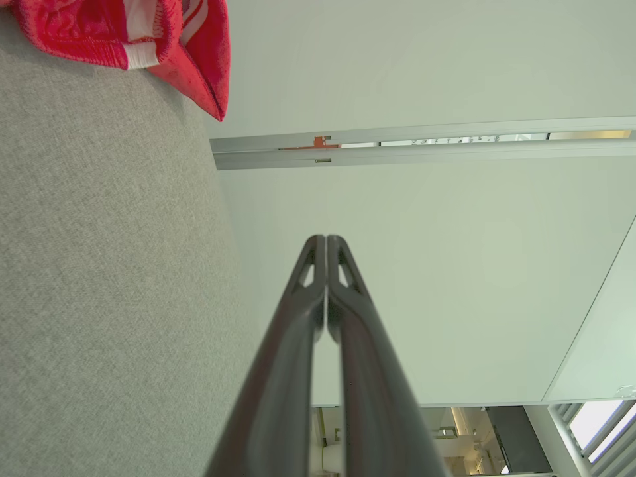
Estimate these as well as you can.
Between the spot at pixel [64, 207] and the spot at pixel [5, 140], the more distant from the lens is the spot at pixel [64, 207].
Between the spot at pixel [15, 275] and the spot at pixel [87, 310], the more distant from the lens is the spot at pixel [87, 310].
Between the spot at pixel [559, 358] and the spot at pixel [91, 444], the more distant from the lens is the spot at pixel [559, 358].
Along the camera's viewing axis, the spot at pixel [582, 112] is 640 mm out.
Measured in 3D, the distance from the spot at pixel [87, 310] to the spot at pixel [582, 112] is 870 mm.
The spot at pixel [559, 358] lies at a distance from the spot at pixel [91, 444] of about 1391 mm.
